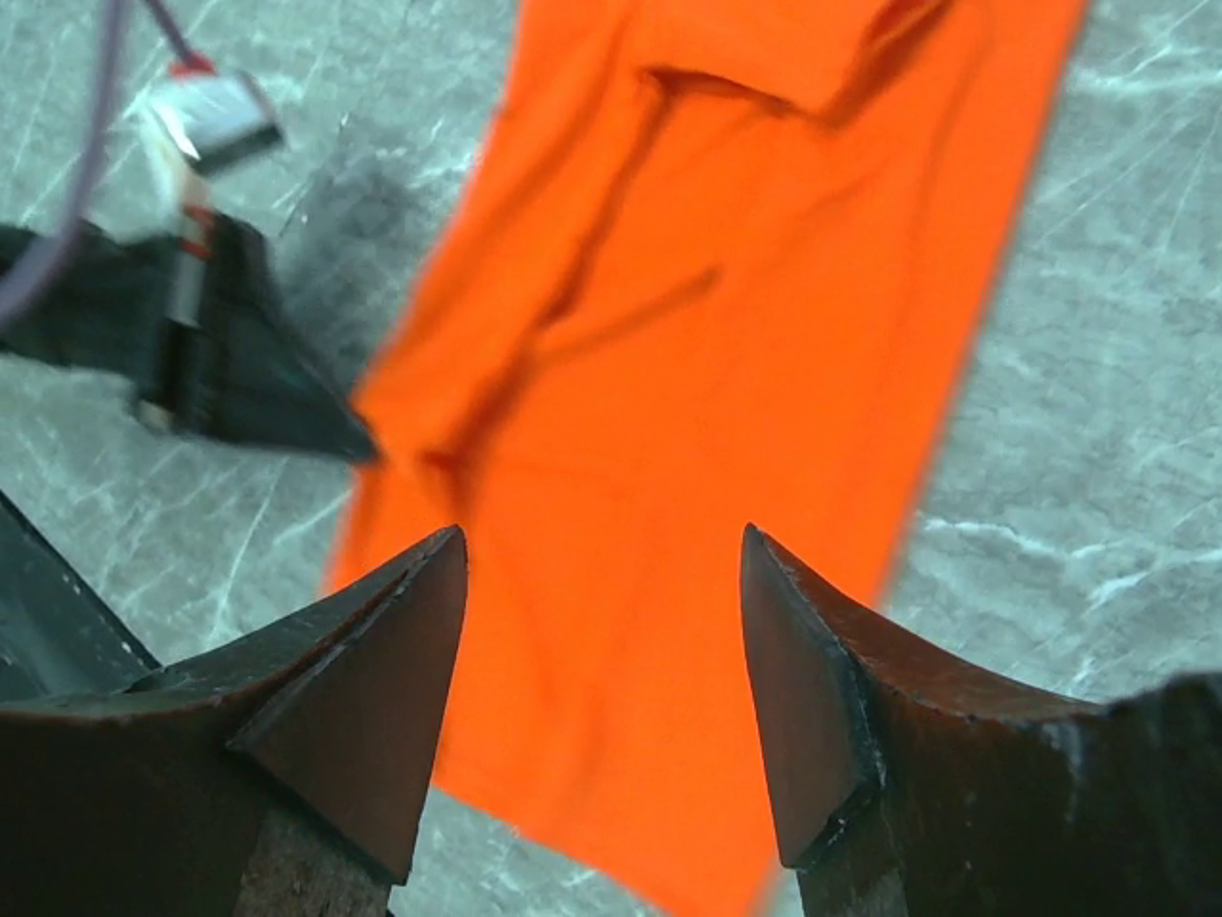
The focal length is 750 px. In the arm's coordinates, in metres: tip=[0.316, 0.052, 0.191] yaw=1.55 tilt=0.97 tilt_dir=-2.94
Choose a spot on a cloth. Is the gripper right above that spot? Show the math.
Cloth: pixel (701, 291)
Where the gripper would land: (747, 522)
Error right in the picture ≈ -0.018 m
Error up in the picture ≈ 0.101 m
Picture right, in the arm's axes = (cos(yaw), sin(yaw)) = (cos(1.55), sin(1.55)) = (0.021, 1.000)
Picture up, in the arm's axes = (-sin(yaw), cos(yaw)) = (-1.000, 0.021)
Move = error right × picture right + error up × picture up = -0.018 × (0.021, 1.000) + 0.101 × (-1.000, 0.021) = (-0.101, -0.016) m
Goal = tip + move = (0.316, 0.052) + (-0.101, -0.016) = (0.215, 0.036) m
Length of the move = √((-0.101)² + (-0.016)²) = 0.102 m
Lined up (within 0.02 m)? 0.102 ≥ 0.02, so no
